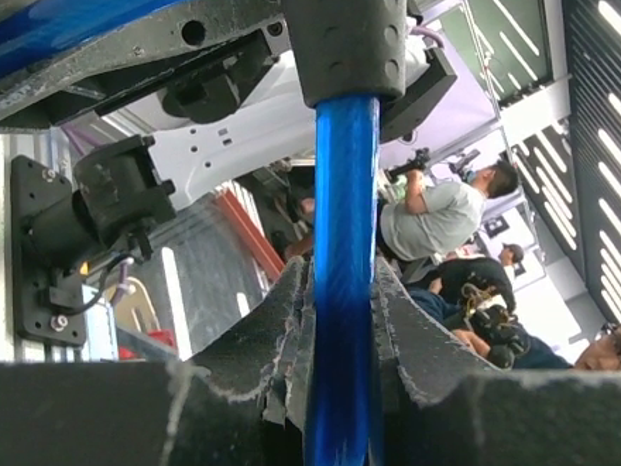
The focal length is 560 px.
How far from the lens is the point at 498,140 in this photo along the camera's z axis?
3.87 m

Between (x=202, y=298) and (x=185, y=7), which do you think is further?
(x=202, y=298)

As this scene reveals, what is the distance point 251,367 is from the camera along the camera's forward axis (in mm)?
76

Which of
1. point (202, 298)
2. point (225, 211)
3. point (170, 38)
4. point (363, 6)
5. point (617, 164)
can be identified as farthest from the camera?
point (617, 164)

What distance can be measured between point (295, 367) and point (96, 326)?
0.52 metres

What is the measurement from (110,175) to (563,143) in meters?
4.47

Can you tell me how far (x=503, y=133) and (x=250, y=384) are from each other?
4096 mm

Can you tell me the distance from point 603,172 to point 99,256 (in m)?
4.43

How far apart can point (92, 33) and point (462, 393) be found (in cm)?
11.8

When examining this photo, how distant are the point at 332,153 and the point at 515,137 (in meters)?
4.49

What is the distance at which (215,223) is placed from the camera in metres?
0.93

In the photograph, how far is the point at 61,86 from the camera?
133 millimetres

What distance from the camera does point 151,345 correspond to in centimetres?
62.4

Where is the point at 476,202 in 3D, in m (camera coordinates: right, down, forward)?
(0.844, -0.154, 2.769)

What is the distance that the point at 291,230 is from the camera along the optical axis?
3.63m

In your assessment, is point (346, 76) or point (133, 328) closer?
point (346, 76)

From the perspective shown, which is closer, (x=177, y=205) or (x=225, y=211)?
(x=177, y=205)

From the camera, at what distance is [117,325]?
59.0cm

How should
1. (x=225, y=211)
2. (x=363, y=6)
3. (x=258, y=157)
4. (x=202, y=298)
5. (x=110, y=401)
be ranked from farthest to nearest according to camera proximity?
(x=225, y=211), (x=202, y=298), (x=258, y=157), (x=363, y=6), (x=110, y=401)

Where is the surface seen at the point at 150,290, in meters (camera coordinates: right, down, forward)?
(-0.190, 0.067, 0.677)

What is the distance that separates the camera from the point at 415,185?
288.0 cm

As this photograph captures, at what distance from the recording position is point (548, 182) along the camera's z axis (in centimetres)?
440.9

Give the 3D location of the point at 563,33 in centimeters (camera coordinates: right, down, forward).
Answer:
(186.2, -146.7, 386.9)
